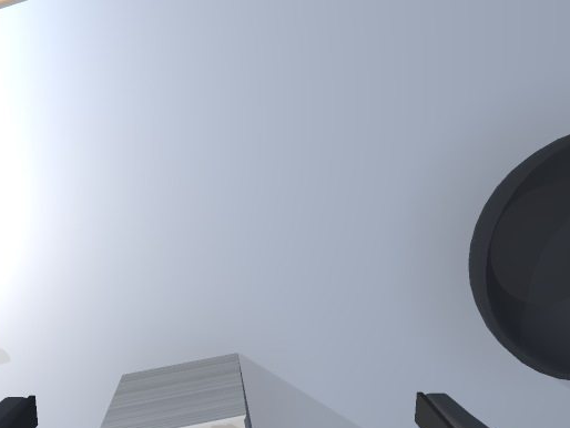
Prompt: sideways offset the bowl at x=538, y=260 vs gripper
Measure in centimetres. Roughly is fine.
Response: About 16 centimetres right.

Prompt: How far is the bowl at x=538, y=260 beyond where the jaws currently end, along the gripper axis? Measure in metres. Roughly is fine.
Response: 0.12 metres.

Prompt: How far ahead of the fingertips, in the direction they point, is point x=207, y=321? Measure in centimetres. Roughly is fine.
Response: 12 centimetres.

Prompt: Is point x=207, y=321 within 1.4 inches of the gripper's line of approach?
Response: Yes

